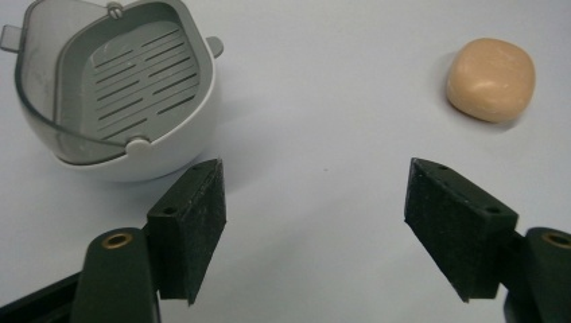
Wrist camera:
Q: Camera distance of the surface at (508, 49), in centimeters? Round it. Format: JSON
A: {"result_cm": 23}
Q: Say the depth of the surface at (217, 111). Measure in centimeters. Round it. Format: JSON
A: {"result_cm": 15}
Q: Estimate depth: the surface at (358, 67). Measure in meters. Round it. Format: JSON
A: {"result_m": 0.24}
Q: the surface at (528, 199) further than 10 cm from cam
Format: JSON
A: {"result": true}
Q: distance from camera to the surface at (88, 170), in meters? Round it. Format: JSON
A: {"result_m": 0.13}
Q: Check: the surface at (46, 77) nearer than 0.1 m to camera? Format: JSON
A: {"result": false}
